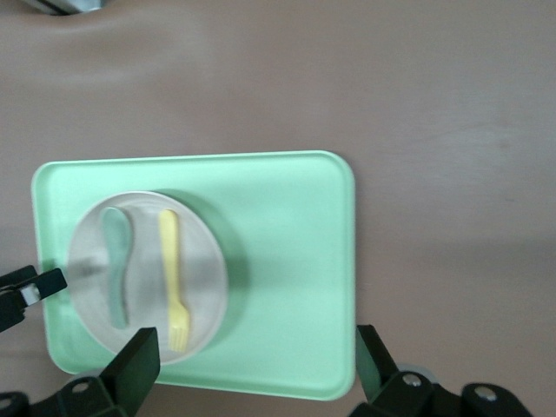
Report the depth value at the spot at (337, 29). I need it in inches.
13.0 in.
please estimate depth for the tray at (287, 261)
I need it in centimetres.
36.1 cm.
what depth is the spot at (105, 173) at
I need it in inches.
15.4 in.
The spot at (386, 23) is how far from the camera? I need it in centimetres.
32.1 cm.
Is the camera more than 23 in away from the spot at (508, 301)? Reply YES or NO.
NO.
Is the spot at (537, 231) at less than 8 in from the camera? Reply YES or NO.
NO.
